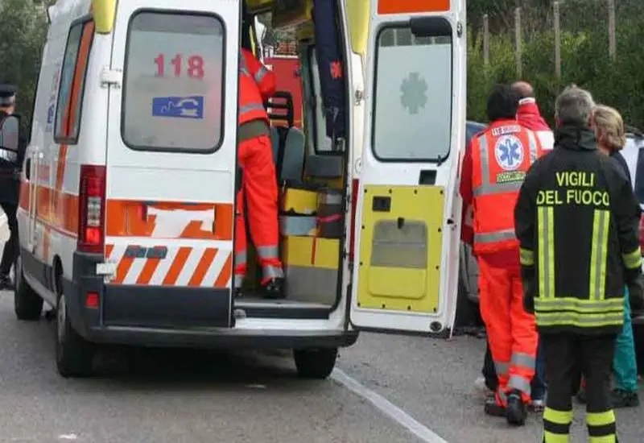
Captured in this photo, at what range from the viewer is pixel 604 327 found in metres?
6.39

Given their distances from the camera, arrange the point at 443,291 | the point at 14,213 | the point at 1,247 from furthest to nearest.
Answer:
the point at 1,247, the point at 14,213, the point at 443,291

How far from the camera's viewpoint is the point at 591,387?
21.3ft

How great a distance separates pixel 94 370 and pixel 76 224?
1.35 m

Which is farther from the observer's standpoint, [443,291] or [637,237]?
[443,291]

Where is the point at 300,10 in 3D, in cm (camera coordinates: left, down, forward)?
(15, -145, 970)

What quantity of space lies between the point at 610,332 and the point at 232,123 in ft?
9.92

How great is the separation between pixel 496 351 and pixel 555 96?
408 inches

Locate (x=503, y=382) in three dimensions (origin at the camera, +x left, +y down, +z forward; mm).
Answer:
(-1063, 945, 8258)

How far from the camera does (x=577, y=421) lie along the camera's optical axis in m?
8.27

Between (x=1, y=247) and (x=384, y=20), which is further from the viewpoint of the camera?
(x=1, y=247)

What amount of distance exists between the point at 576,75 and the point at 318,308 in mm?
9875

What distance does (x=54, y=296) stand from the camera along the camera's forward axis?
9445 millimetres

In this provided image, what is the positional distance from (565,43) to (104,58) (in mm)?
12247

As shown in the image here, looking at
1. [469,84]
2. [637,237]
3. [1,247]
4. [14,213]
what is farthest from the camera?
[469,84]

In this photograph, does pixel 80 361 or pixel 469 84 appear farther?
pixel 469 84

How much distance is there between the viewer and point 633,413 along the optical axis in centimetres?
854

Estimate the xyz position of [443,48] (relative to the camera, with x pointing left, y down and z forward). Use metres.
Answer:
(-0.69, -0.99, 8.06)

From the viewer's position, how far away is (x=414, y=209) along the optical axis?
804cm

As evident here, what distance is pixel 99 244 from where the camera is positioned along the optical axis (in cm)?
833

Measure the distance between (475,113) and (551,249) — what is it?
14886 millimetres

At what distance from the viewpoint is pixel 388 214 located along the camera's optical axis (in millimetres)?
8094

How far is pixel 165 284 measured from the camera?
27.6 ft
